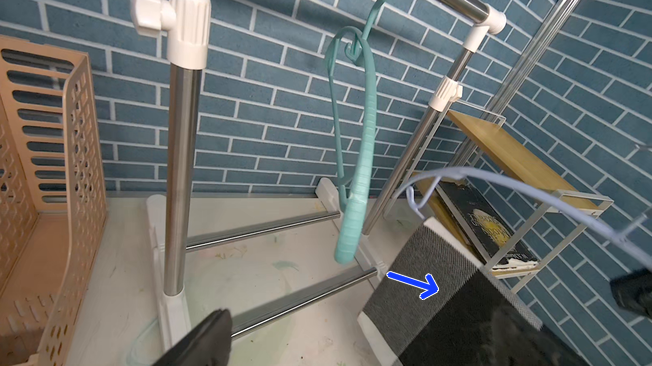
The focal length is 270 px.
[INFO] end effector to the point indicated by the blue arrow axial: 157 mm
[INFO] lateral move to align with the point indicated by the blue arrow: right 87 mm
